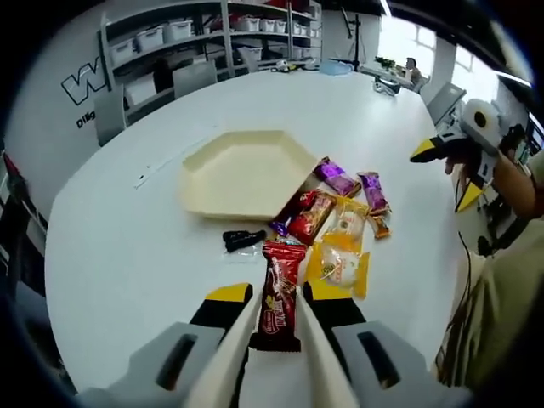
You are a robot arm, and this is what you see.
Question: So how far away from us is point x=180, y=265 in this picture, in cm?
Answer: 19.3 cm

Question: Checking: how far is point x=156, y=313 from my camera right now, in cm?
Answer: 14.9 cm

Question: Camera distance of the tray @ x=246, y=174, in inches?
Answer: 11.2 in

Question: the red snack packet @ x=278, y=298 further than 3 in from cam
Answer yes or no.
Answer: yes

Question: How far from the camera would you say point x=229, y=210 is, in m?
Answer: 0.239 m

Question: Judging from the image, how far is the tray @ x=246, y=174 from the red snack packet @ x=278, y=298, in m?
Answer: 0.211 m

